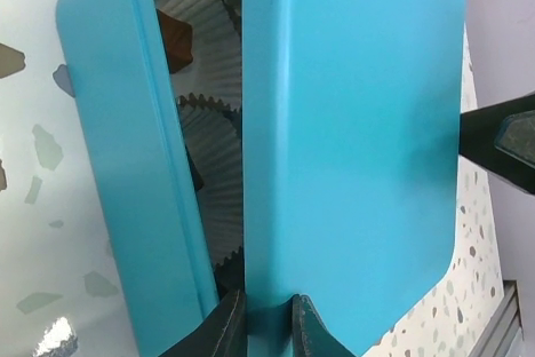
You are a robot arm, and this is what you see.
Query: left or right to line up w/ the chocolate?
Options: left | right
Result: left
Query: How far must I push the gripper forward so the fingertips line up with the chocolate?
Options: 0.177 m | 0.261 m | 0.120 m
Result: 0.120 m
